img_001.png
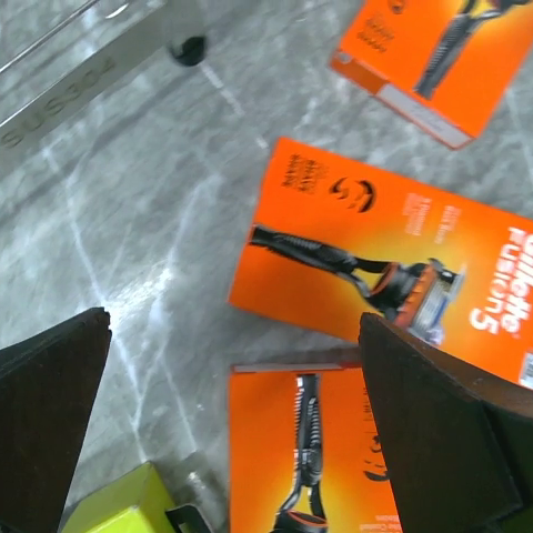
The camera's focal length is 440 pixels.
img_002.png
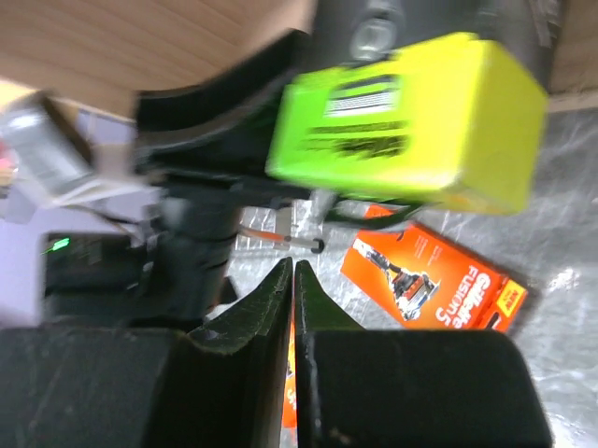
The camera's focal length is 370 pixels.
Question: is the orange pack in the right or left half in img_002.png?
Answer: right

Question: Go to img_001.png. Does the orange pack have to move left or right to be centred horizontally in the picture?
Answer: left

